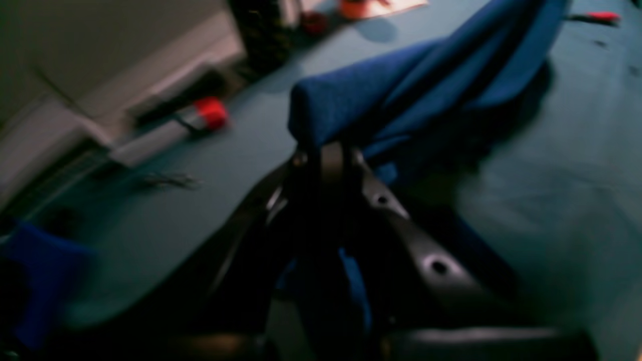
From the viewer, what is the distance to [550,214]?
31.9 centimetres

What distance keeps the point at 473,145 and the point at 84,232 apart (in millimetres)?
518

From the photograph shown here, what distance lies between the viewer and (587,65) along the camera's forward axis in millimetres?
430

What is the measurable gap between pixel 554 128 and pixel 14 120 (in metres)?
0.752

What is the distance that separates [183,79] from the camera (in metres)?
0.448

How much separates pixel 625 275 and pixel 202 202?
486 mm

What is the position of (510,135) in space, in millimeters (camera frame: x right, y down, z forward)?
(256, -66, 376)

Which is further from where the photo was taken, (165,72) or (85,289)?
(165,72)

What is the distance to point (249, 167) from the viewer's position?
14.54 inches

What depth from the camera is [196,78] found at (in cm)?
44.7

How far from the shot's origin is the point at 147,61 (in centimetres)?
46.6

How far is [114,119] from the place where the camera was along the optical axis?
41.9 cm

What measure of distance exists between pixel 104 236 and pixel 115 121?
188 millimetres

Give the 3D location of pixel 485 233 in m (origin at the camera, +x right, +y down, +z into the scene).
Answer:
(0.184, 0.058, 0.314)

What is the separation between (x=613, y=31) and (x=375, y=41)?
419mm

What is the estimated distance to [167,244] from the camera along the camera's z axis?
0.326 m

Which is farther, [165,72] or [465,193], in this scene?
[165,72]

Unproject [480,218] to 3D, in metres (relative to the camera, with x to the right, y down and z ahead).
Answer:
(0.183, 0.042, 0.323)

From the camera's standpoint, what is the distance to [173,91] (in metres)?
0.433

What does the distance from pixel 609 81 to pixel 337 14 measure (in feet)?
1.511

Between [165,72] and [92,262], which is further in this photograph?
[165,72]
